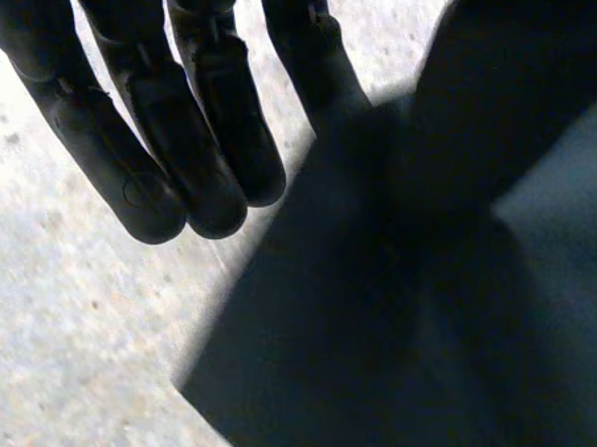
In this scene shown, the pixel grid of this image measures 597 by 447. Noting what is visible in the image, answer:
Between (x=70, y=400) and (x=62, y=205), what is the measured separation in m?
0.17

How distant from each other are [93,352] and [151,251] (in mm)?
104

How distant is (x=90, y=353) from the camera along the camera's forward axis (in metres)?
0.44

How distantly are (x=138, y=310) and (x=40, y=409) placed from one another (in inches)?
4.50

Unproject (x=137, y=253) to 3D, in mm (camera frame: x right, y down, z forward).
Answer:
(-150, 28, 478)

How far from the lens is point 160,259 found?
48.8 centimetres

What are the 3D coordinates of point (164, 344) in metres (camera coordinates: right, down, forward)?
(-0.124, 0.113, 0.474)

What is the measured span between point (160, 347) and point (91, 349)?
2.38 inches

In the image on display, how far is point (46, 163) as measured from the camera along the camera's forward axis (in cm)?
46.0

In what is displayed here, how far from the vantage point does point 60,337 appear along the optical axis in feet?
1.43

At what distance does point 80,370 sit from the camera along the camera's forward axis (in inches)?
17.24

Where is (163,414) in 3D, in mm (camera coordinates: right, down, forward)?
(-123, 174, 462)

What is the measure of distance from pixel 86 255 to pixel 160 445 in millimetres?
183

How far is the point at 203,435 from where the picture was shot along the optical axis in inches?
18.54

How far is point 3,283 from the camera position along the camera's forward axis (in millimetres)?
426

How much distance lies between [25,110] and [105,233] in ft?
0.43

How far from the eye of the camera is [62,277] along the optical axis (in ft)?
1.46

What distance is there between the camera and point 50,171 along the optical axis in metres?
0.46
